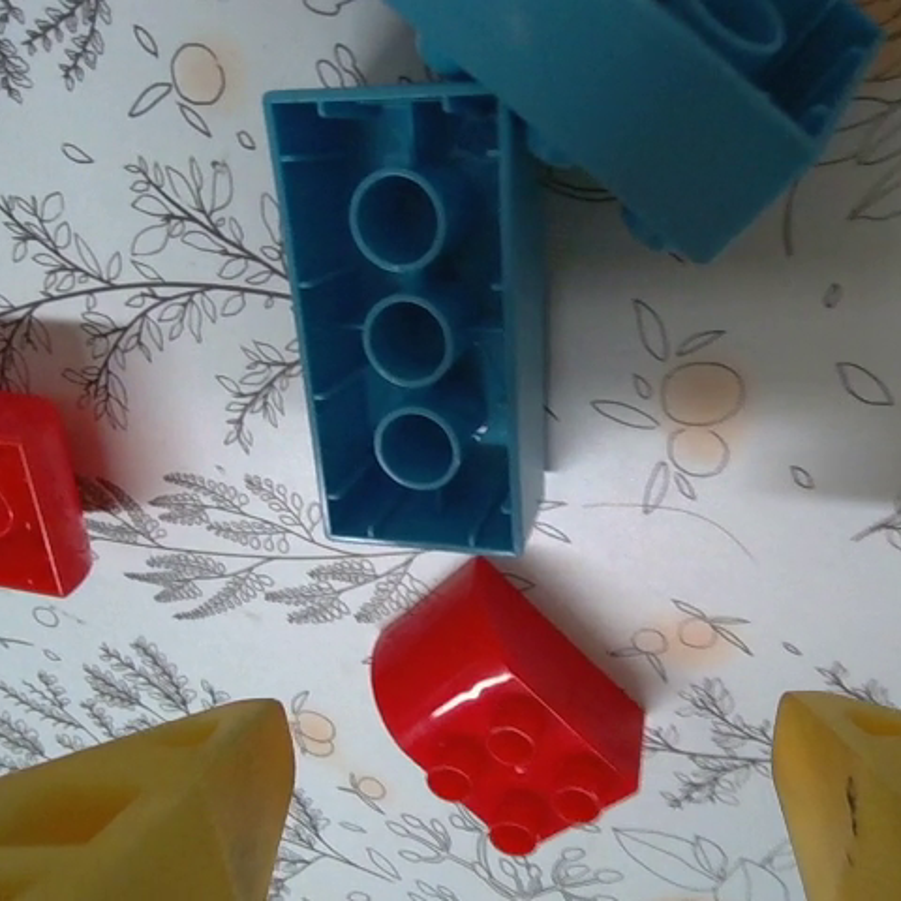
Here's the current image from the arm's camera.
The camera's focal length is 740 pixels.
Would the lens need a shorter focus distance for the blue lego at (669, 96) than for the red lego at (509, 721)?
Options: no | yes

yes

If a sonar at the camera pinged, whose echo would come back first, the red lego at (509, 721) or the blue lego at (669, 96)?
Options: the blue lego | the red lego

the blue lego

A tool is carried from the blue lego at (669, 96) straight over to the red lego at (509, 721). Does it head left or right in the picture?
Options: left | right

left

